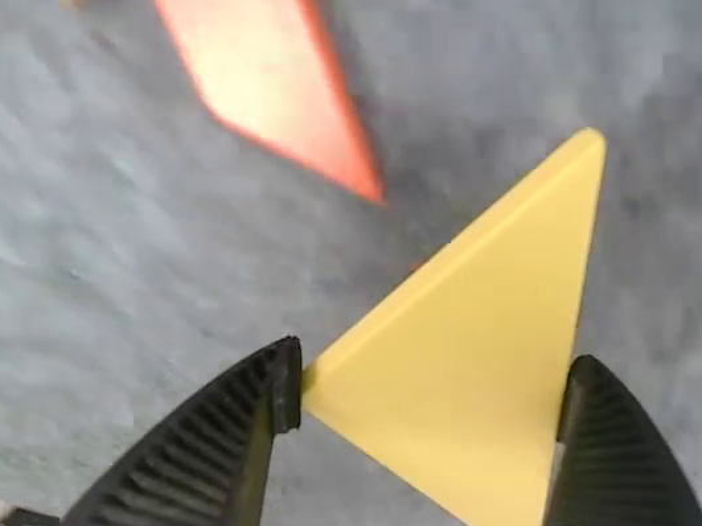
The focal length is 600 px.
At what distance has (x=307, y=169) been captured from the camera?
130 mm

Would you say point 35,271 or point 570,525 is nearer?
point 570,525

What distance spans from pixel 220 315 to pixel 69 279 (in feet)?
0.119

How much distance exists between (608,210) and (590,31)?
39mm

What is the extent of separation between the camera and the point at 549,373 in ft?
0.382

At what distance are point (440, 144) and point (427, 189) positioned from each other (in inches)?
0.41

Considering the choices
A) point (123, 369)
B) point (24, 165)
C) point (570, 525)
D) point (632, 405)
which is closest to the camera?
point (570, 525)

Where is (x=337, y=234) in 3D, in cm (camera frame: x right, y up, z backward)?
(-0.3, 0.6, -13.7)

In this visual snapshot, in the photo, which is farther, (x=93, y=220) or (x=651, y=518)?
(x=93, y=220)

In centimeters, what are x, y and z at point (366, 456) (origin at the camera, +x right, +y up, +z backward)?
(0.4, -5.4, -16.8)

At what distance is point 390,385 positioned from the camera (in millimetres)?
117

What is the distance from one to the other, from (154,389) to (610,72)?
13.1 centimetres

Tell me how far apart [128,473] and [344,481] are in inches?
3.78

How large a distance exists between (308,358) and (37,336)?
68 mm

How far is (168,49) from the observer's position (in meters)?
0.119

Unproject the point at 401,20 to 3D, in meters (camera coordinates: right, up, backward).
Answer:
(0.010, 0.047, -0.116)

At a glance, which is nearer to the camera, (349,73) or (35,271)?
(349,73)

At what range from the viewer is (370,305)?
0.146 meters

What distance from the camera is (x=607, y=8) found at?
11.5 centimetres

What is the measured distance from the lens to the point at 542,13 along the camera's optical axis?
116 mm

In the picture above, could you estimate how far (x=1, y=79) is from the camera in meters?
0.121

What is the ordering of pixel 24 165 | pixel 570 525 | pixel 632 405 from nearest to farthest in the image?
pixel 570 525 → pixel 632 405 → pixel 24 165

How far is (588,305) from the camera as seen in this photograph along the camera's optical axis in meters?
0.146
